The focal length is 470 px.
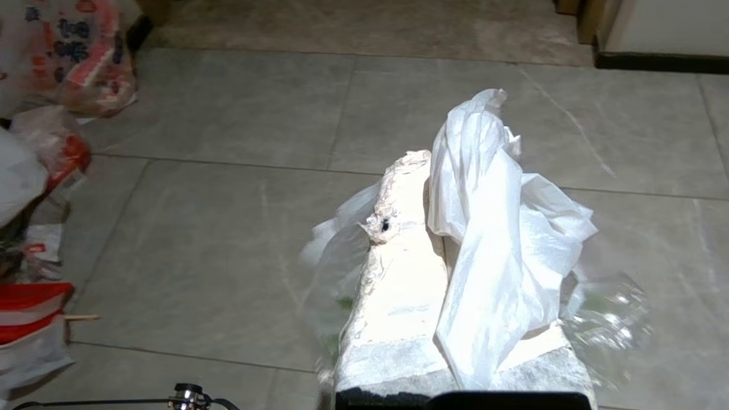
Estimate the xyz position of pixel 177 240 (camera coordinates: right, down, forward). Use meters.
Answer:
(-0.363, 0.069, 0.952)

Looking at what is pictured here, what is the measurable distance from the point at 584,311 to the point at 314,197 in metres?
0.545

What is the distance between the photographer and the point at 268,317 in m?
0.844

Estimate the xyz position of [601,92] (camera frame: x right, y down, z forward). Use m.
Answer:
(0.540, -0.255, 1.044)

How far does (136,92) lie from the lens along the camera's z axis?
118.9cm

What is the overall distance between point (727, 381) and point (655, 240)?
25.1 centimetres

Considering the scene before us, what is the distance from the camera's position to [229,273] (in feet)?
2.955

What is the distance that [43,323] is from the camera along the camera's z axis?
832 mm

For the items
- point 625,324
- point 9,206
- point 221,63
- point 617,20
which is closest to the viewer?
point 625,324

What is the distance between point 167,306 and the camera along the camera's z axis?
0.879 m

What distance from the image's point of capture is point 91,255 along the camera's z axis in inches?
37.60

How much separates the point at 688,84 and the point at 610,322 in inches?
24.92

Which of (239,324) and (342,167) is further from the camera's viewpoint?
(342,167)

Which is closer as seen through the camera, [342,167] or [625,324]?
[625,324]

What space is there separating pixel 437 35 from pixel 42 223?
97.2 centimetres

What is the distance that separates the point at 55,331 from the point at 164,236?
0.235 metres

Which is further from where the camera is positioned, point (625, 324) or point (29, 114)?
point (29, 114)

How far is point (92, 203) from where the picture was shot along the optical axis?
3.367 feet

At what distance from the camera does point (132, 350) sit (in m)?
0.840

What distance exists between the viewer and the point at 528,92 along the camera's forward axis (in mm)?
1067

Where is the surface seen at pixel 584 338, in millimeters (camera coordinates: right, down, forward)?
(362, 220, 763)

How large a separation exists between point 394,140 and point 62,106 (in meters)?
0.727

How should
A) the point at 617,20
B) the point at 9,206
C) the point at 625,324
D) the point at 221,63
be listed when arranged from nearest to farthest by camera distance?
the point at 625,324 < the point at 9,206 < the point at 617,20 < the point at 221,63
